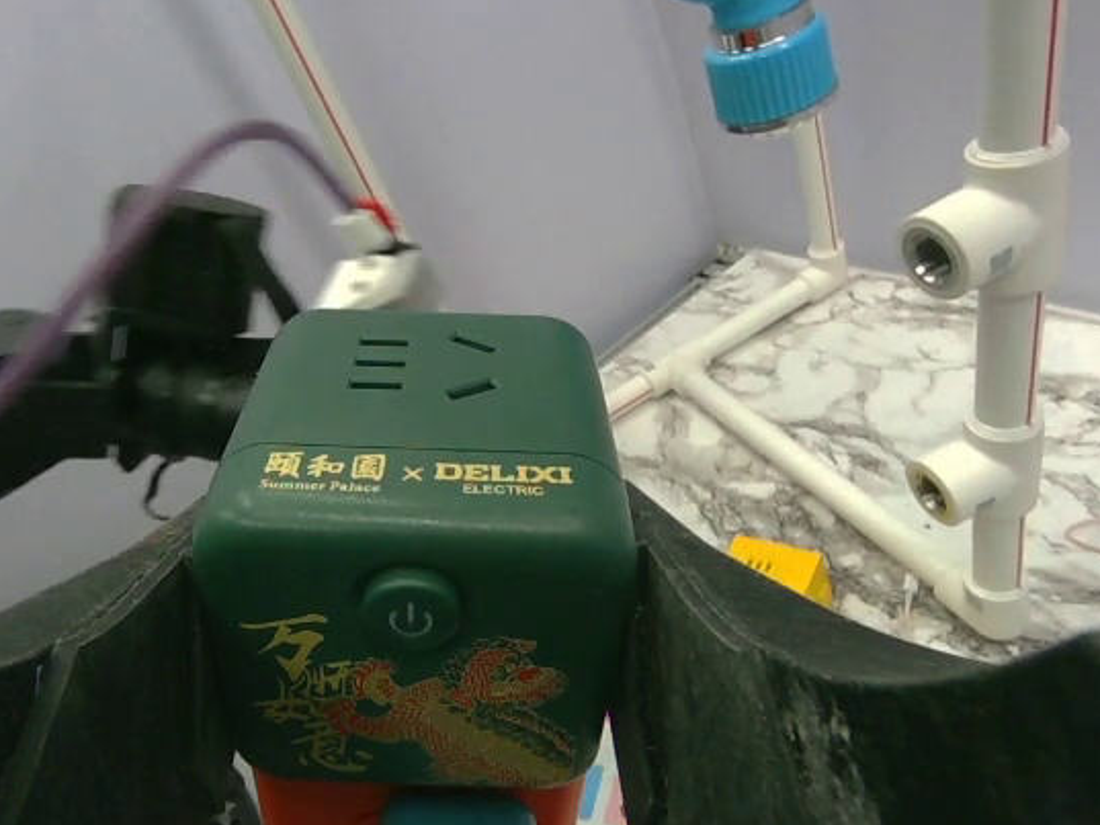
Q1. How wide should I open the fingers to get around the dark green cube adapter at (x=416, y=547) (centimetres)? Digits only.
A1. 5

